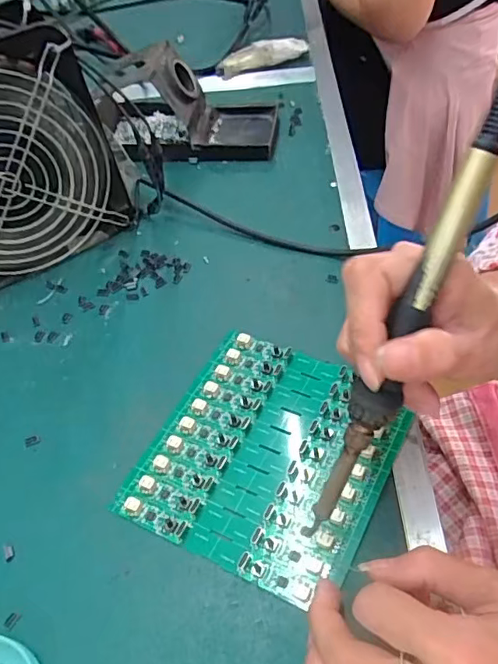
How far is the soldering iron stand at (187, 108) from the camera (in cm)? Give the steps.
Edge pixels: (105, 71), (271, 158)
Real span ~ 16.7 cm
Apparent span = sqrt((271 - 105)**2 + (158 - 71)**2) = 187 px
Focal length ~ 530 px
Distance from the camera = focal length * real span / apparent span = 530 * 16.7 / 187 = 47.3 cm
